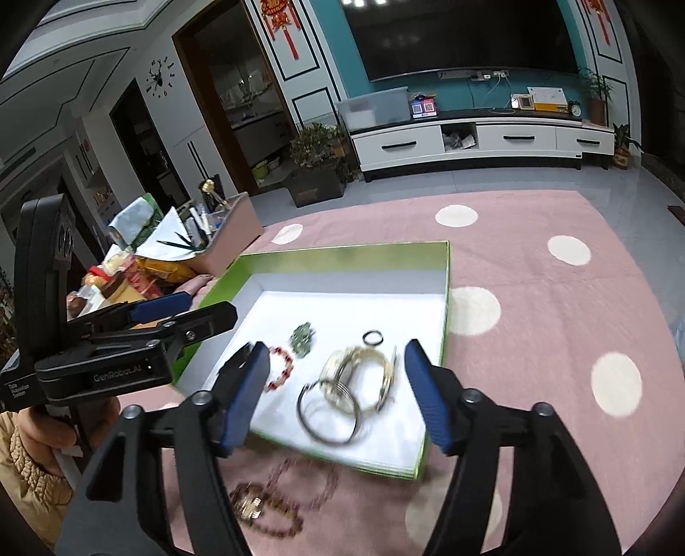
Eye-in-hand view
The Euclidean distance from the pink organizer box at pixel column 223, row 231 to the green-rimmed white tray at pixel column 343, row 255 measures 31 cm.
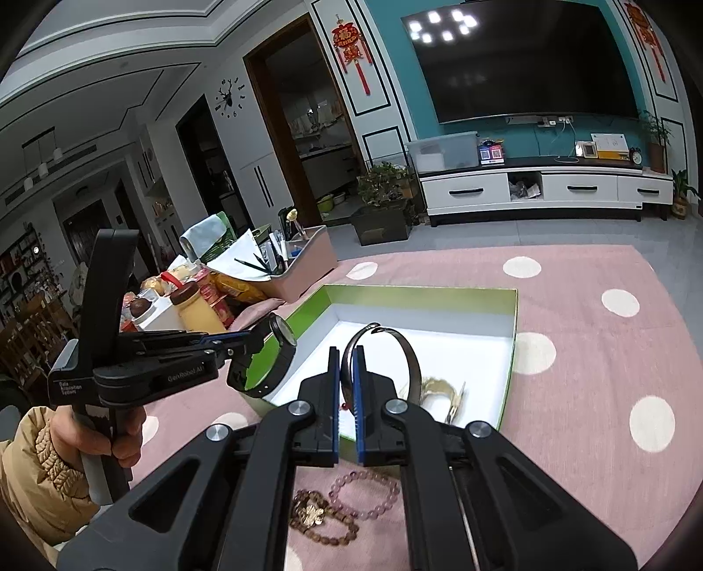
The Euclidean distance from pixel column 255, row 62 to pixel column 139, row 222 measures 349 cm.
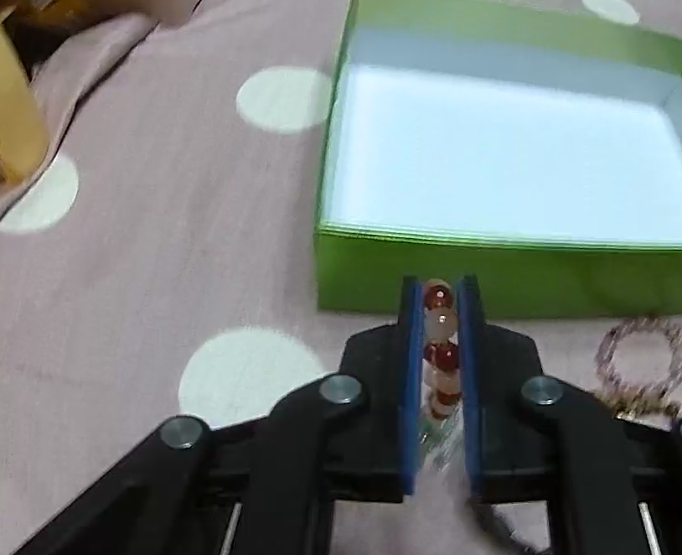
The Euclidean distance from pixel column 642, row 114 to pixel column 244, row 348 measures 35 cm.
